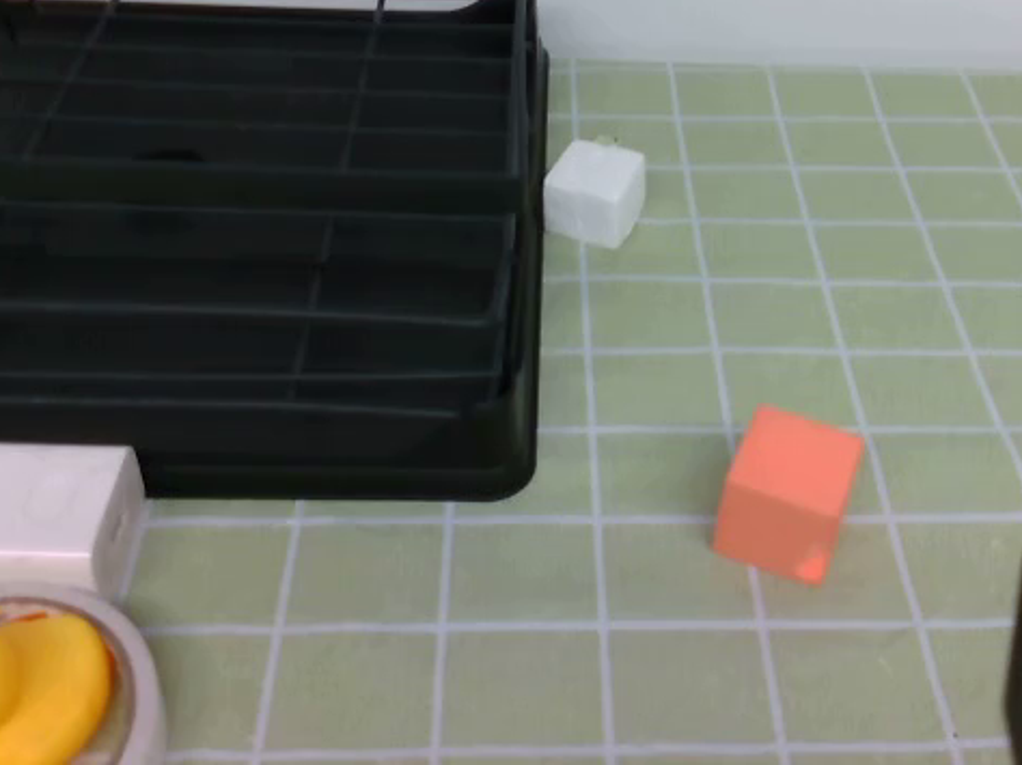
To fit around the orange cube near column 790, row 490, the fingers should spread four centimetres.
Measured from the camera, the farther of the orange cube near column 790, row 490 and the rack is the rack.
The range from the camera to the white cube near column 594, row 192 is fifty-one centimetres.
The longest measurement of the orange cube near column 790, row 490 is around five centimetres.
